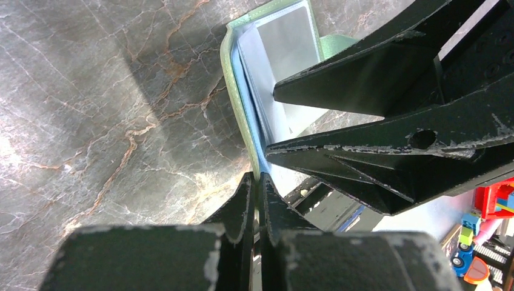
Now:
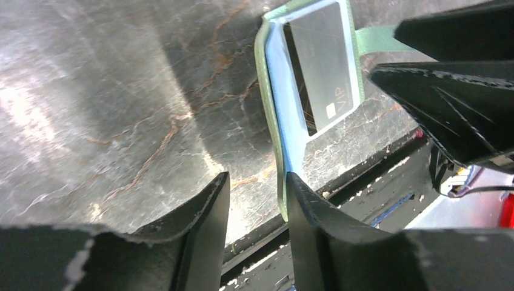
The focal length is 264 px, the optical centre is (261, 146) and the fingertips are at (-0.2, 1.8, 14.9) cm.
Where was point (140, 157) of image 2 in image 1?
[98, 178]
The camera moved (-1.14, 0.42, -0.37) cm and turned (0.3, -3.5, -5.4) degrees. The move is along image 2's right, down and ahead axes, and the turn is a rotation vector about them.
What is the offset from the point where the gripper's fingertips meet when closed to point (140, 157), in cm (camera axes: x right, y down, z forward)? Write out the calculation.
Same point in image 1: (98, 178)
Lens distortion: small
With the camera's turn undone = (98, 178) rotated by (-0.3, 3.5, 5.4) degrees = (117, 164)
Parallax in x = 117 - 140 = -23 px
Pixels from centre = 117 - 261 = -144 px
Depth = (focal length · move right - pixels from centre · move ahead) / parallax = (264 · (-1.14) - (-144) · (-0.37)) / (-23) = (-300.96 - 53.28) / (-23) = -354.24 / (-23) = 15.4 cm
Right of the camera = (x - centre x) · depth / focal length = (140 - 261) · 15.4 / 264 = -7.1 cm
Down from the camera = (y - centre y) · depth / focal length = (157 - 146) · 15.4 / 264 = 0.6 cm
Offset = (right, down, depth) - fingertips = (-7.1, 0.6, 15.4) - (-0.2, 1.8, 14.9) = (-6.9, -1.2, 0.5) cm
Between the fingers? no
